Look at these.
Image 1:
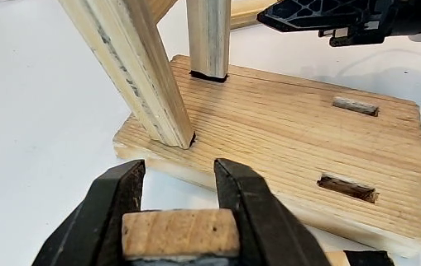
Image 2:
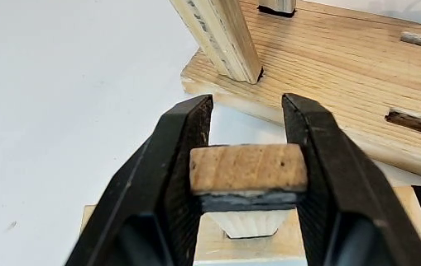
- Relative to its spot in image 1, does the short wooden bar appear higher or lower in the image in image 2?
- higher
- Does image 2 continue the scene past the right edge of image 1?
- no
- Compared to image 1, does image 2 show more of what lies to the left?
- yes
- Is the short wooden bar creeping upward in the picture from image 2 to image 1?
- no
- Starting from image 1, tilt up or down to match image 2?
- down
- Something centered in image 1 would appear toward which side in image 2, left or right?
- right
